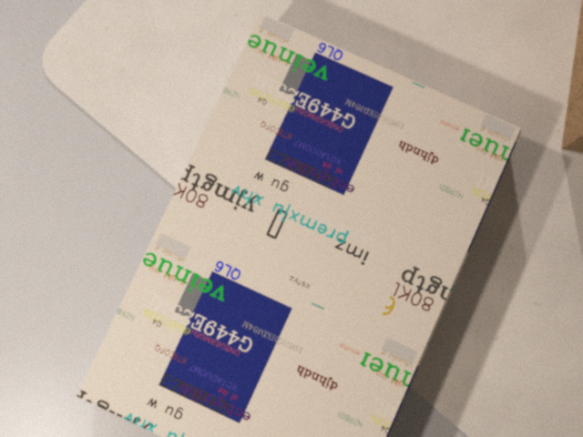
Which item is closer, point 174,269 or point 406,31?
point 174,269

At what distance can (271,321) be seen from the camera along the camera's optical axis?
39.1 centimetres

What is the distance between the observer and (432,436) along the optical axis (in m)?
0.413

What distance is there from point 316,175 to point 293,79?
4.8cm

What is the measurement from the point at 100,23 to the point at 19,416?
0.203 meters

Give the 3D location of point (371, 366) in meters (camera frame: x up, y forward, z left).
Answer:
(-0.068, 0.388, -0.037)

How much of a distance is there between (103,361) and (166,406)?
0.036m

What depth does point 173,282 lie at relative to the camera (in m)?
0.393

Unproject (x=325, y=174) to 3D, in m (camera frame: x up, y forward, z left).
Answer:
(0.021, 0.398, -0.016)

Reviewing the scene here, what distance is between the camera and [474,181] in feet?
1.305

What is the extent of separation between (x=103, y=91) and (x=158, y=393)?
15.7 cm

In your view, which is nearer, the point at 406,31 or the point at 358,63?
the point at 358,63

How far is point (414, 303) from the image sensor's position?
0.391 m

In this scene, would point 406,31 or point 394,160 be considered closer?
point 394,160

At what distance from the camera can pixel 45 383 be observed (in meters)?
0.417

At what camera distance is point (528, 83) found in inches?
17.01

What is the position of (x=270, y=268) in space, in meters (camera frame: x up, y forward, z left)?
(-0.023, 0.393, 0.010)

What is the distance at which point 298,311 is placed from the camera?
1.283 feet

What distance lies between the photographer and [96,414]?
415mm

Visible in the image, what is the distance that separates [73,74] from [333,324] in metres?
0.185

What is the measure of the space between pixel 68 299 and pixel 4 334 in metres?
0.036
